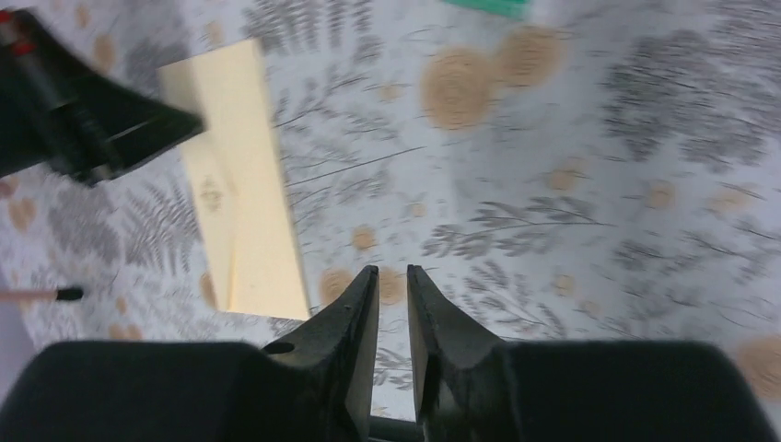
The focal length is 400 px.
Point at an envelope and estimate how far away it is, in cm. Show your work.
Position in the image: (215, 82)
Edge pixels: (208, 53), (258, 314)
Size in pixels = √((258 − 208)² + (314 − 53)²) = 266 px
Physical size ≈ 22.1 cm
Distance from the camera = focal length × physical size / size in pixels = 400 × 22.1 / 266 = 33.2 cm
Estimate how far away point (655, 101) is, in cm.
19.0
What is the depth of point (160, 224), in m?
0.388
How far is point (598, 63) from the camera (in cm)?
19.6
